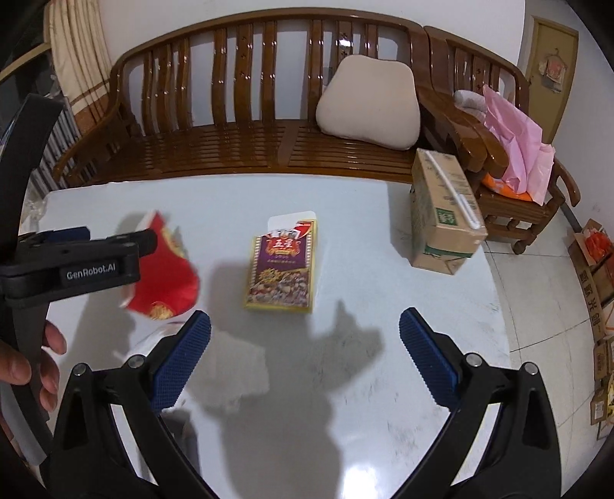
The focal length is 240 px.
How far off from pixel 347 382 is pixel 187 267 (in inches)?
7.32

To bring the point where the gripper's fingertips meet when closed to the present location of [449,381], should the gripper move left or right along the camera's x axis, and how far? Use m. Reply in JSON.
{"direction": "right", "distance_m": 0.046}

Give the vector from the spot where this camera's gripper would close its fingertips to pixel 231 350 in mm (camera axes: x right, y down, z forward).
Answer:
(-61, 46, 39)

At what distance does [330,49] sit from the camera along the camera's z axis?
0.789m

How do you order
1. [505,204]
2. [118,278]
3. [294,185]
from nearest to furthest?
[118,278] → [294,185] → [505,204]

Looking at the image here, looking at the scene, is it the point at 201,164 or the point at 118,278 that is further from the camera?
the point at 201,164

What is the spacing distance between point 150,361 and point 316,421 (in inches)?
5.70

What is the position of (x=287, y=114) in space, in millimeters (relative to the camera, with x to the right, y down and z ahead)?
(-97, -641, 1019)

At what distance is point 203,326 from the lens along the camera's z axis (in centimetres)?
9.7

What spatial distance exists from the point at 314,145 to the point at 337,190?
0.598m

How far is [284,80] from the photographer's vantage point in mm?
911

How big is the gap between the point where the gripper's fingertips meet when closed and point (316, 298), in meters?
0.089

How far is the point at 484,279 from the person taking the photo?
0.221 metres

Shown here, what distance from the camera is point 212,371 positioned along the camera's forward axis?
15.4 cm

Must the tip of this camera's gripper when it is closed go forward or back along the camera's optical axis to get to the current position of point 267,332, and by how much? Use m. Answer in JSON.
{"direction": "forward", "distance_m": 0.067}

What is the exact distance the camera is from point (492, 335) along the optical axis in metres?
0.179

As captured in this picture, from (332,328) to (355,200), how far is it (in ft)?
0.559

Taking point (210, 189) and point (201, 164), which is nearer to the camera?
point (210, 189)

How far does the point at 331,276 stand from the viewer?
0.758 ft

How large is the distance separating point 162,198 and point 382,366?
36.4 centimetres

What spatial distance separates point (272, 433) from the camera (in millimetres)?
141

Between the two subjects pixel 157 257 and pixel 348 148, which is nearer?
pixel 157 257

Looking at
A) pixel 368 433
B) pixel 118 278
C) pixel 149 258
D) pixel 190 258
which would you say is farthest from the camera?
pixel 190 258

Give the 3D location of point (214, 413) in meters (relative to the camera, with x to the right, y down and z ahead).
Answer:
(-0.076, 0.138, 0.148)

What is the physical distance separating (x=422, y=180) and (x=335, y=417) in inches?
9.34

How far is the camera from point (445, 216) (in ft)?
0.580

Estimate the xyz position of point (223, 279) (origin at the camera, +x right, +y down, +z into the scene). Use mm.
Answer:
(-85, 34, 229)
